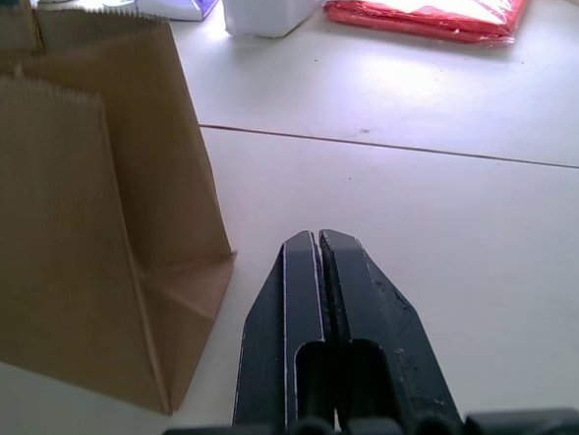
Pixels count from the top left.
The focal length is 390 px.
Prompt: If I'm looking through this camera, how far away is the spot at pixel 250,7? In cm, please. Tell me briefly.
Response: Around 39.2 centimetres.

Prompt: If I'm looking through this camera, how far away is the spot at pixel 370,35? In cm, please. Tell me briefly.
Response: Around 40.2 centimetres.

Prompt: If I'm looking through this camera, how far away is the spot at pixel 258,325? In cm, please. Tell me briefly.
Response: Around 6.6 centimetres.

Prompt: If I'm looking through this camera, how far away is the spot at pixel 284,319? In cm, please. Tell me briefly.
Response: Around 6.6 centimetres.

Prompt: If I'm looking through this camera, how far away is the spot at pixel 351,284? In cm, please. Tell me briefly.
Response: Around 7.0 centimetres.

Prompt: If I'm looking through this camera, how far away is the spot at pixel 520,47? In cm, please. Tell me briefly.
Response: Around 36.8 centimetres.

